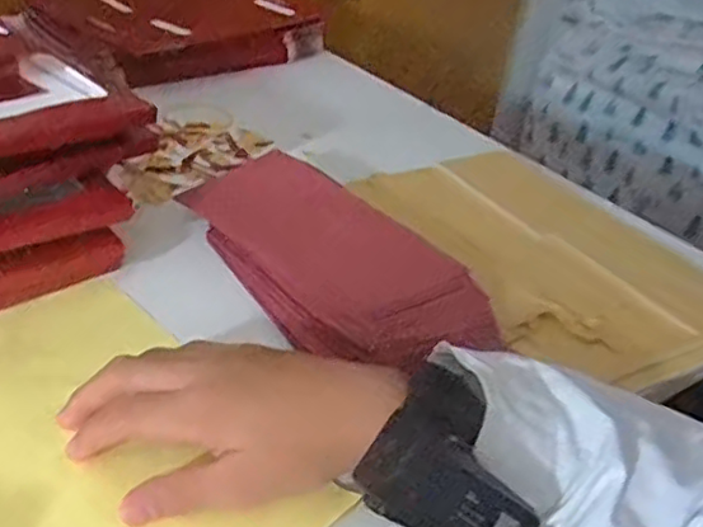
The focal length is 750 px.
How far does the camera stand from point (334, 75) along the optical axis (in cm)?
76.0

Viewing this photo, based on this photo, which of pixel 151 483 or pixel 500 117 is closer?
pixel 151 483

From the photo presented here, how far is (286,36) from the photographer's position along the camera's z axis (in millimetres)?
780

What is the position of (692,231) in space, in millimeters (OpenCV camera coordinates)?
(592, -52, 1381)

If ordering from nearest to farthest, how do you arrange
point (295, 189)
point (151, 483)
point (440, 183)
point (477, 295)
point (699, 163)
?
point (151, 483) < point (477, 295) < point (295, 189) < point (440, 183) < point (699, 163)

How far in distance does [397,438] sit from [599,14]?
1225 mm

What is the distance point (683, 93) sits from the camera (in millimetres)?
1227

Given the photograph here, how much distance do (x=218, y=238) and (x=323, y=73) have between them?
34.2cm

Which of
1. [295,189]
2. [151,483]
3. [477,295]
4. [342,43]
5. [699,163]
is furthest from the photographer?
[342,43]

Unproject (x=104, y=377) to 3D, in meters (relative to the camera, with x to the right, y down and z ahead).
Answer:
(-0.111, 0.051, 0.323)

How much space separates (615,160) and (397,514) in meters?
1.25

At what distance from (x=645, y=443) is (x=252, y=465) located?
0.17 meters

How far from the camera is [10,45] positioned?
0.46 m

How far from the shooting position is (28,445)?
12.73 inches

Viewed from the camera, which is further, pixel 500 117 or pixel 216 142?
pixel 500 117

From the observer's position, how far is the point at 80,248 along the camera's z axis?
410 millimetres

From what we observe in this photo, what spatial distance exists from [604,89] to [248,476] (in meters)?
1.25

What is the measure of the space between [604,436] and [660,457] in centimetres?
2.9

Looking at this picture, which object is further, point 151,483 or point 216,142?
point 216,142

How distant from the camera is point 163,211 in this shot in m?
0.49

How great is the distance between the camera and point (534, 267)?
494 mm

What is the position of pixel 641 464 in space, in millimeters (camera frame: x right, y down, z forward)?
(123, 87, 328)

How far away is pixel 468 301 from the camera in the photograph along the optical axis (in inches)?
16.95
